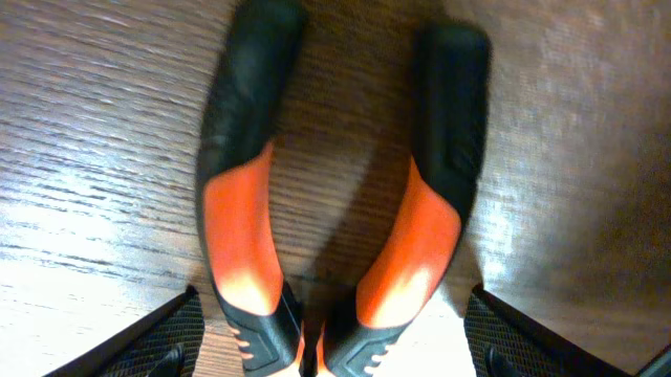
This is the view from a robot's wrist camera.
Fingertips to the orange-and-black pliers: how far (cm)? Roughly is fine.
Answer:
roughly 2 cm
